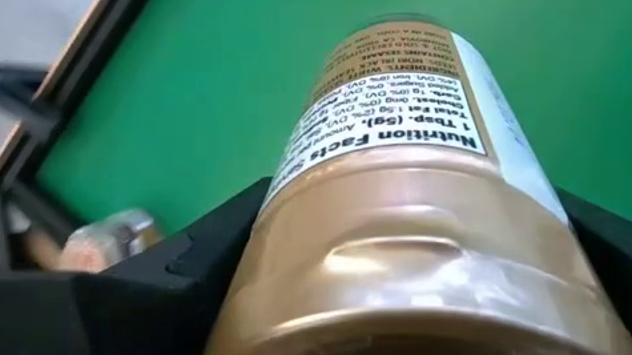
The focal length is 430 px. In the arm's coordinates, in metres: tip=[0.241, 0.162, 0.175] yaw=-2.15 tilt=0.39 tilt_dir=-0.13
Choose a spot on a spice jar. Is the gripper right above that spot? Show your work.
Spice jar: pixel (398, 133)
Spot straight below the gripper: (388, 198)
Error right in the image ≈ 0.005 m
Error up in the image ≈ 0.018 m
Image right, in the arm's axes = (cos(yaw), sin(yaw)) = (cos(-2.15), sin(-2.15)) = (-0.547, -0.837)
Image up, in the arm's axes = (-sin(yaw), cos(yaw)) = (0.837, -0.547)
Move = error right × image right + error up × image up = 0.005 × (-0.547, -0.837) + 0.018 × (0.837, -0.547) = (0.012, -0.014) m
Goal = tip + move = (0.241, 0.162) + (0.012, -0.014) = (0.253, 0.148) m
Distance to move = √(0.012² + (-0.014)²) = 0.018 m
Lined up (within 0.02 m)? 0.018 < 0.02, so yes
